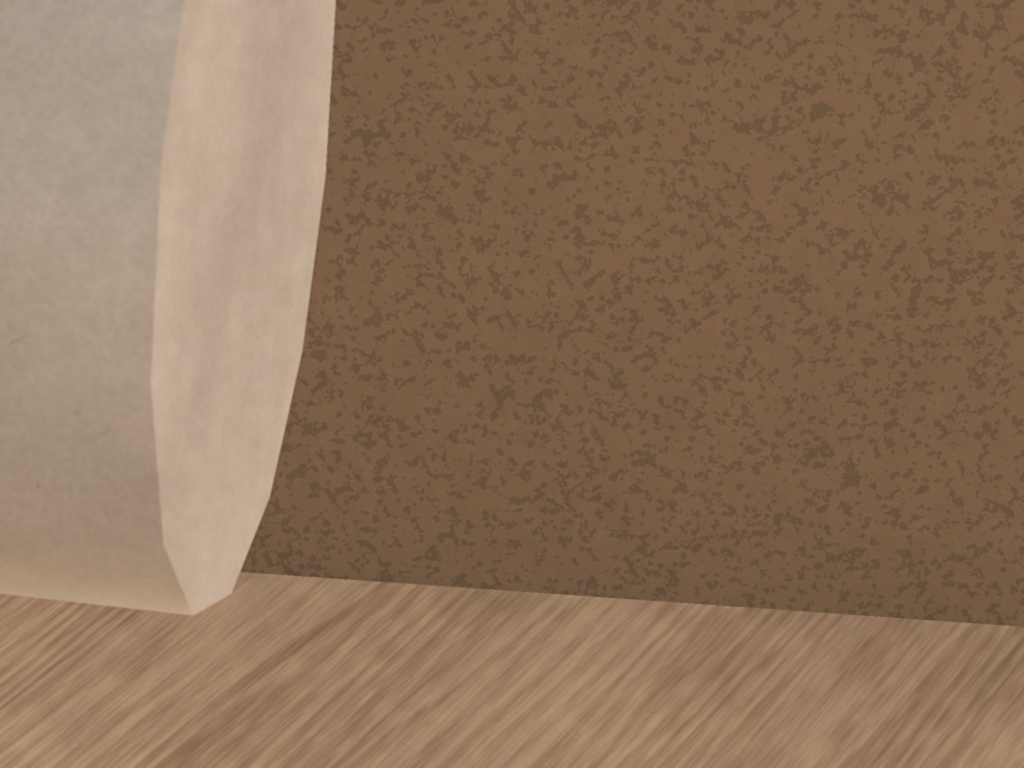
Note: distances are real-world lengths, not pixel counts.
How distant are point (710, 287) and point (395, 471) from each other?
0.088m

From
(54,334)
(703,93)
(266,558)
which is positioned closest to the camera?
(54,334)

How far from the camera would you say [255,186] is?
409 millimetres

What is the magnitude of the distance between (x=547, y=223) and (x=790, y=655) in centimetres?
11.7

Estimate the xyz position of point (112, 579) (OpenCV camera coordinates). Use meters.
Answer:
(-0.045, 0.022, 0.390)

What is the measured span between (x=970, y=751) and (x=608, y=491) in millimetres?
104

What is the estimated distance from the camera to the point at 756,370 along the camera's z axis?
785mm

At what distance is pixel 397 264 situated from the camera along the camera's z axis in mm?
778

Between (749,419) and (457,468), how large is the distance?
0.069 m

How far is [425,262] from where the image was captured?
2.550ft

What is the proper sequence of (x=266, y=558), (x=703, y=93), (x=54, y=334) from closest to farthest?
(x=54, y=334) → (x=703, y=93) → (x=266, y=558)

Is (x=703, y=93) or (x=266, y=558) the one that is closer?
(x=703, y=93)

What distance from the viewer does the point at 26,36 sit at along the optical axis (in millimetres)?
358

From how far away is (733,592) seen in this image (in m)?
0.813

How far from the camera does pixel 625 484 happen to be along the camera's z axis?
80.1cm

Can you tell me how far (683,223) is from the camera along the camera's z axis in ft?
2.522

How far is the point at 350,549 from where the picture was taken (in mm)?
814

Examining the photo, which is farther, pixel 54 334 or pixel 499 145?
pixel 499 145

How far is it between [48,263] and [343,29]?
39.8 cm

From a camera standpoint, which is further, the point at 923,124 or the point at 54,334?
the point at 923,124

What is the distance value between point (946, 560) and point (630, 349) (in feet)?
0.301

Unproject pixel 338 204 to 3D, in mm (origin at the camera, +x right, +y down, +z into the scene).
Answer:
(-39, -40, 772)

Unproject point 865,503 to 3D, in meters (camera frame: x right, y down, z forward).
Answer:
(0.082, 0.028, 0.800)
